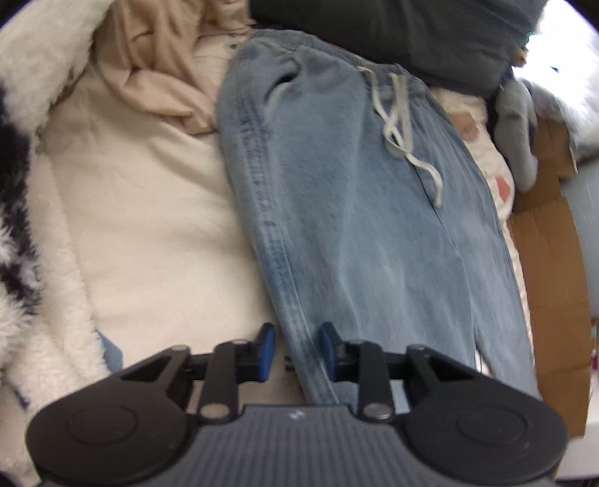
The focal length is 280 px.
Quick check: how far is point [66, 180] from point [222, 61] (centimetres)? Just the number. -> 17.7
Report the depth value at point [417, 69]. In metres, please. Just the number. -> 0.397
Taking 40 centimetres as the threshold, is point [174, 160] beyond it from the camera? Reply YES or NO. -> NO
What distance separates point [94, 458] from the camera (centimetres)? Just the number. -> 3.5
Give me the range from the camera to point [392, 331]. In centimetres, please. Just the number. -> 23.8
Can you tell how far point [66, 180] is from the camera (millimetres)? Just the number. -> 133
